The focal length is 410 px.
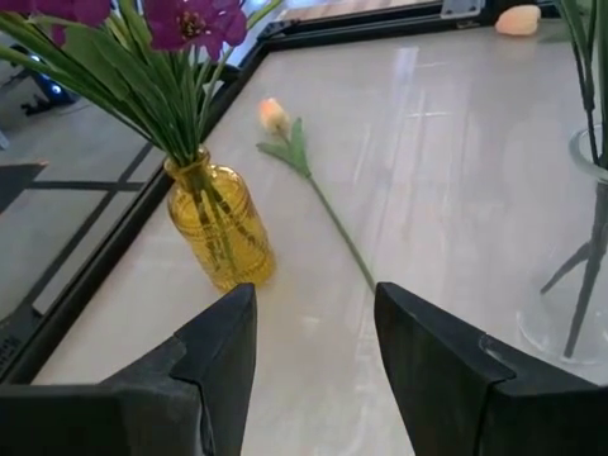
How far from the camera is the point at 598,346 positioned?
27.4 cm

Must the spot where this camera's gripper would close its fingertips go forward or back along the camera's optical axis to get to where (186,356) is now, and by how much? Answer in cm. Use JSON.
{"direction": "back", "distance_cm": 4.4}

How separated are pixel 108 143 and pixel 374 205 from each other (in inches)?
100.25

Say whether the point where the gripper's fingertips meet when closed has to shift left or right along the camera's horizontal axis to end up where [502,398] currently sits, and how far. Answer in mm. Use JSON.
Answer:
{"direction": "right", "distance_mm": 24}

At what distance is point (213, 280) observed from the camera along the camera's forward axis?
1.188 feet

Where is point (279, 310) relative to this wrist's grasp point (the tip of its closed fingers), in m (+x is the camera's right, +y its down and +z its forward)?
(-0.024, 0.050, 0.238)

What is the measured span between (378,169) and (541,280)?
0.190 metres

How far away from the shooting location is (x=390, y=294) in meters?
0.099

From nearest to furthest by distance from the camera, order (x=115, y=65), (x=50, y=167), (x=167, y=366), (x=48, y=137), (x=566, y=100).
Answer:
(x=167, y=366), (x=115, y=65), (x=566, y=100), (x=50, y=167), (x=48, y=137)

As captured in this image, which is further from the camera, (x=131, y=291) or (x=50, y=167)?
(x=50, y=167)

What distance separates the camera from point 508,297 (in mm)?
311

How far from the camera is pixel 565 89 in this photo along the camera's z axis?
460 mm

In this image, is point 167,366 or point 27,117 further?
point 27,117

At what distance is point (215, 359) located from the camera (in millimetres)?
66

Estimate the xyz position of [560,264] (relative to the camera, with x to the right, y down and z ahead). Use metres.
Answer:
(0.193, 0.027, 0.319)

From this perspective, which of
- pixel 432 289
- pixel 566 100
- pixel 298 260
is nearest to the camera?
pixel 432 289

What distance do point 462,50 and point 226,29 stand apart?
0.477 metres

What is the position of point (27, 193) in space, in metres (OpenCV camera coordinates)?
(-1.682, -0.213, 2.371)

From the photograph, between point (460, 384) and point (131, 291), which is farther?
point (131, 291)

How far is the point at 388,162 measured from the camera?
1.461 feet

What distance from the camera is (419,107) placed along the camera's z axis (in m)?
0.501

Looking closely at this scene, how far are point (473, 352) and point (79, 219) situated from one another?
7.526 ft

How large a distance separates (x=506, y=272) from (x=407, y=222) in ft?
0.305

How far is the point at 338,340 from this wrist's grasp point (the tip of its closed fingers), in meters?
0.219

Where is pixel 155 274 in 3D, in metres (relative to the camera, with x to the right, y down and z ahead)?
(-0.154, 0.048, 0.413)

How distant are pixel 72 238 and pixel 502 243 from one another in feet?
6.732

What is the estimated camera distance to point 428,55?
22.70 inches
